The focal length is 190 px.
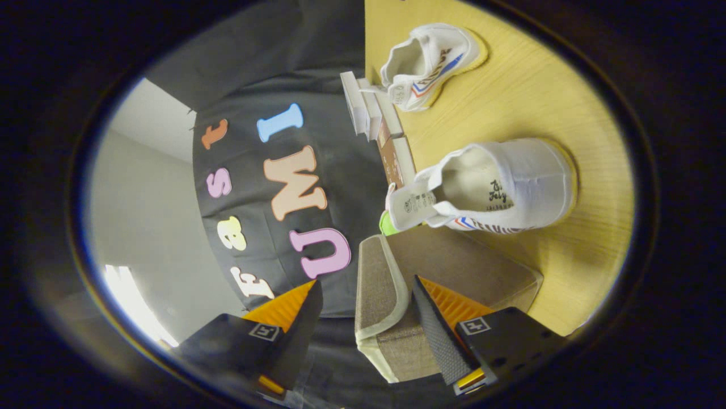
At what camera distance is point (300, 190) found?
0.920 m

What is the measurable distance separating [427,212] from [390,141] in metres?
0.329

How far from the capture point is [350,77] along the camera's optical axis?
41.5 cm

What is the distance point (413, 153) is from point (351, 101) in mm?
243

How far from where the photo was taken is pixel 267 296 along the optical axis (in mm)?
1073

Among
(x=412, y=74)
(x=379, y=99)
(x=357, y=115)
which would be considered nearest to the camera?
(x=412, y=74)

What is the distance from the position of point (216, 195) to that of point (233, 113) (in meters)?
0.646

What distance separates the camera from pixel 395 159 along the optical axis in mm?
477

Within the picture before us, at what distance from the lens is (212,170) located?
0.902 metres

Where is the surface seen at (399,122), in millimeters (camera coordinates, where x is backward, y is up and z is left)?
(-436, 269, -85)

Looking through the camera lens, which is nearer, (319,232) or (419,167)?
(419,167)

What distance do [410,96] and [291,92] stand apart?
3.274 ft

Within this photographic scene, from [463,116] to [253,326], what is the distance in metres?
0.302

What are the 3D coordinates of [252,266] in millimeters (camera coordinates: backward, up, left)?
(-1025, -420, 768)

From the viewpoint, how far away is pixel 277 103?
81.8cm

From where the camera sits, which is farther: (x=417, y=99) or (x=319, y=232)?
(x=319, y=232)

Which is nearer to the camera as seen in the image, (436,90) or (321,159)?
(436,90)

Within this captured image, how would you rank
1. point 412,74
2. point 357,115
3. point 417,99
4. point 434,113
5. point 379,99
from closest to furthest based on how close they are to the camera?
point 412,74 < point 417,99 < point 434,113 < point 379,99 < point 357,115

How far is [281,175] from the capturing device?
0.907 metres

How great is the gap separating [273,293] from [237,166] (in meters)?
0.989

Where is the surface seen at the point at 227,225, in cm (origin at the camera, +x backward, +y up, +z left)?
(-97.3, -10.5, 92.7)

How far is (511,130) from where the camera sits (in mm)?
124

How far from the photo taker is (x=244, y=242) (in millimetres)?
990
